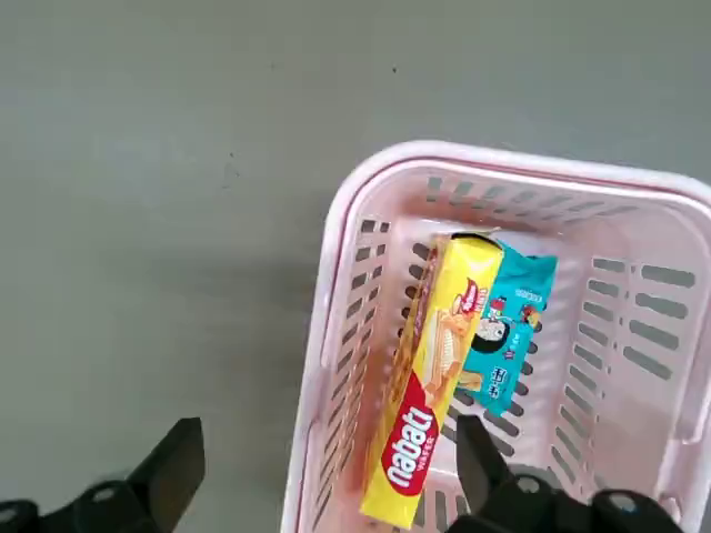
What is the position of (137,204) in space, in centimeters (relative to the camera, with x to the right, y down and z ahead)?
(-20.1, -5.8, 39.2)

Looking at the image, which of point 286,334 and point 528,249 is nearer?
point 528,249

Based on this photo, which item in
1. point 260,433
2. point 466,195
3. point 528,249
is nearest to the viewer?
point 466,195

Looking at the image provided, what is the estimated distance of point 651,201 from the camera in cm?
19.6

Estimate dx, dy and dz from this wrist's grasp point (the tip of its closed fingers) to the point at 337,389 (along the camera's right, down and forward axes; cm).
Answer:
(-0.4, 1.9, 10.5)

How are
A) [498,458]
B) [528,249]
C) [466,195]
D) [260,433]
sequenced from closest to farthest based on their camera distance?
[498,458], [466,195], [528,249], [260,433]

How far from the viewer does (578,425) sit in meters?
0.303

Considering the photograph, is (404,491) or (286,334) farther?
(286,334)

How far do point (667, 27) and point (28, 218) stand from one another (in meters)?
0.568

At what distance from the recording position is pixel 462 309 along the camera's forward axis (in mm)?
261

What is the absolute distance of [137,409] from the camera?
0.412 meters

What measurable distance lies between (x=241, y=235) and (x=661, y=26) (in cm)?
36.6

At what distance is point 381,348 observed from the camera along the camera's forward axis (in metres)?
0.366

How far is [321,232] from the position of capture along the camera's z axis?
369mm

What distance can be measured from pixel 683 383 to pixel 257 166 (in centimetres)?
32.9

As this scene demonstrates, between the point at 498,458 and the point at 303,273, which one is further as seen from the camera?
the point at 303,273

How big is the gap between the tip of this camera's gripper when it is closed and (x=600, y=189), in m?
0.154

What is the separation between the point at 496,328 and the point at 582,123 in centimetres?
17.3

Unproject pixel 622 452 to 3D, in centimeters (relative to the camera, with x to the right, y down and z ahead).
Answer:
(15.4, 10.7, 24.7)

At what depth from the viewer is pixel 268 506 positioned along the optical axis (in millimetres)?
401

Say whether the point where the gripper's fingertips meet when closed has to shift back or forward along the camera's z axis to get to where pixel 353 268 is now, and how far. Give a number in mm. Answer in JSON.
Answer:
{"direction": "forward", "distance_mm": 81}

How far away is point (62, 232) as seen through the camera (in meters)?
0.406

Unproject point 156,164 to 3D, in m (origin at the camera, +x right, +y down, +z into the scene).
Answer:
(-0.181, -0.093, 0.386)

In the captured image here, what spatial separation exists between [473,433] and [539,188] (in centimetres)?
13.2

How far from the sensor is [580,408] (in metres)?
0.303

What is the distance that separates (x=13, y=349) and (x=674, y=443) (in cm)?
54.3

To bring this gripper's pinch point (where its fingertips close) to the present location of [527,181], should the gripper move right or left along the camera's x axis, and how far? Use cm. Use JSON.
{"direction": "right", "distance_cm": 8.7}
